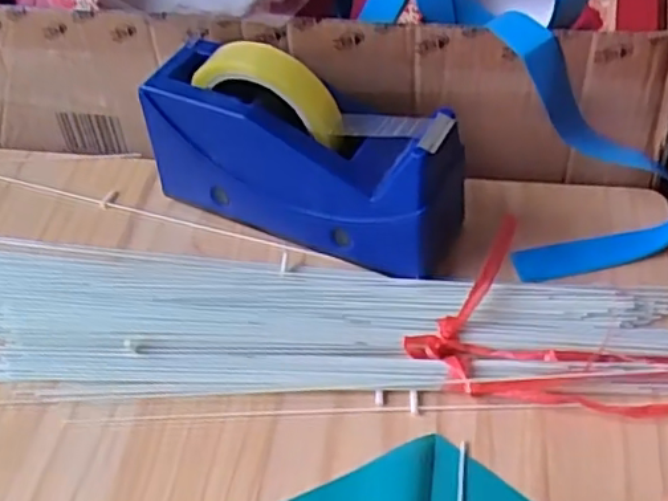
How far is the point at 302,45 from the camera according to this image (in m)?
0.511

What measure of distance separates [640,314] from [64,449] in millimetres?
336

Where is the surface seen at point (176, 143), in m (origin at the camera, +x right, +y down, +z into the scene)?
(-0.103, -0.070, 0.488)

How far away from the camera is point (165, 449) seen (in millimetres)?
409

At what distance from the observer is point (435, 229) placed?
0.444 metres

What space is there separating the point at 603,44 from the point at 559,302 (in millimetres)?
161

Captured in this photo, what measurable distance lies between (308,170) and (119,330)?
151mm

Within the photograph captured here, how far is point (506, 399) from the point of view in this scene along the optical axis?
41.2 cm

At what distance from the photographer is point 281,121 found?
1.462 feet

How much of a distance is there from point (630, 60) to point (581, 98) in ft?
0.123

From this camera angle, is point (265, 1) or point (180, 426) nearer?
point (180, 426)

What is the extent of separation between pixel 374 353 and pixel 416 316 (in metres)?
0.036

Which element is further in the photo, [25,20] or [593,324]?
[25,20]

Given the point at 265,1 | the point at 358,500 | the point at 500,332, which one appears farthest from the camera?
the point at 265,1

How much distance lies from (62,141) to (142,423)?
0.303m

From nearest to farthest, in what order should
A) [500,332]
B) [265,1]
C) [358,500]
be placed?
[358,500]
[500,332]
[265,1]

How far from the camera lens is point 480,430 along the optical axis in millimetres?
405

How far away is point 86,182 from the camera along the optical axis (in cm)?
56.3

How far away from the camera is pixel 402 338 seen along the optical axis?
1.428 ft

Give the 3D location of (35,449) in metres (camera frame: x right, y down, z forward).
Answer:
(-0.167, 0.111, 0.412)

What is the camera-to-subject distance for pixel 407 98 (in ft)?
1.684

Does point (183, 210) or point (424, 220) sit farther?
point (183, 210)

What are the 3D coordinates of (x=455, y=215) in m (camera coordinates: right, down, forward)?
(0.075, -0.022, 0.466)
